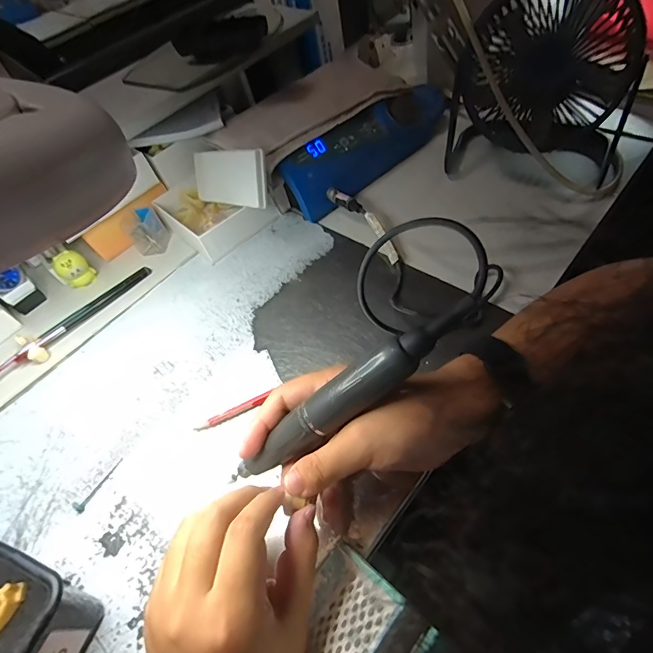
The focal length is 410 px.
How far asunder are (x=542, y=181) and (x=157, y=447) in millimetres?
507

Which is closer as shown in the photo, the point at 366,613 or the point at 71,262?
the point at 366,613

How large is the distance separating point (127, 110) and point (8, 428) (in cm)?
39.7

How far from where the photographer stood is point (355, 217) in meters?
0.492

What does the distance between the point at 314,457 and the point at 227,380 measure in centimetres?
16.8

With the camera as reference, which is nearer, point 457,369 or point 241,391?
point 457,369

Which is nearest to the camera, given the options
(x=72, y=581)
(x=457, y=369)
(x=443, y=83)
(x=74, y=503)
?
(x=457, y=369)

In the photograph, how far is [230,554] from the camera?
21.3cm

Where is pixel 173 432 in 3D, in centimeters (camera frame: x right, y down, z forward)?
(-13.4, 9.3, 37.2)

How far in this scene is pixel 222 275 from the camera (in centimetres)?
47.9

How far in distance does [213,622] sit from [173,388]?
0.786 ft

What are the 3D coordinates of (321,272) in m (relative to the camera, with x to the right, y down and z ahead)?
(-0.005, -0.061, 0.453)

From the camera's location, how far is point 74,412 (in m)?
0.410

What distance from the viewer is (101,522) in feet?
1.118

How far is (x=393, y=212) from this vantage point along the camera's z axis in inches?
19.42

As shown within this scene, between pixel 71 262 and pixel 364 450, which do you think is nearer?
pixel 364 450

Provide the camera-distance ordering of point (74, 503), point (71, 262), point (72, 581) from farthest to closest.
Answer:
point (71, 262)
point (74, 503)
point (72, 581)

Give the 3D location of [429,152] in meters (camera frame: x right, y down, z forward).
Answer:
(0.145, -0.243, 0.560)

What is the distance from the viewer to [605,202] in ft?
1.461

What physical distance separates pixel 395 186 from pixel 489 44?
0.597 ft

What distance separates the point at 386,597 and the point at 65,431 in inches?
12.99

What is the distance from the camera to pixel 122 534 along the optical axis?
1.088ft

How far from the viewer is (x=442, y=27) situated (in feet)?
1.644
